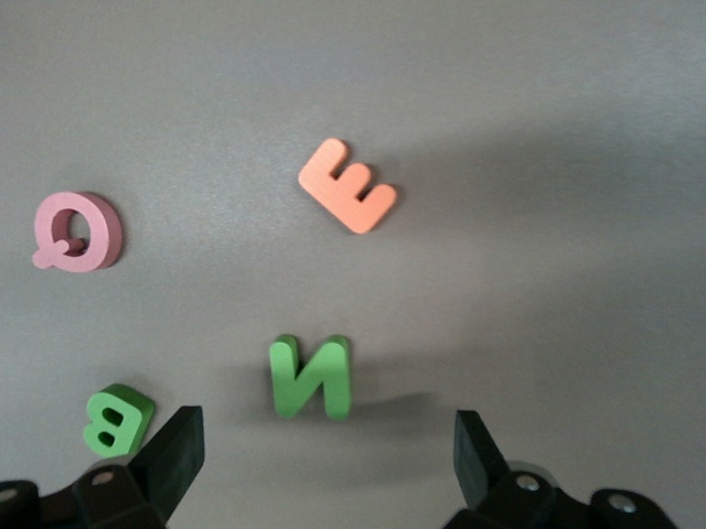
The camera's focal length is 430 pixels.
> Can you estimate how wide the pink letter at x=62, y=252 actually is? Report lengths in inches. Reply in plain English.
I'd estimate 1.4 in.
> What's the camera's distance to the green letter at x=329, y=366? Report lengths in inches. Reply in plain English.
Around 6.3 in.
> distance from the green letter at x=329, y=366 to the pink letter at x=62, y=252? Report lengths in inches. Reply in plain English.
The distance is about 4.5 in.
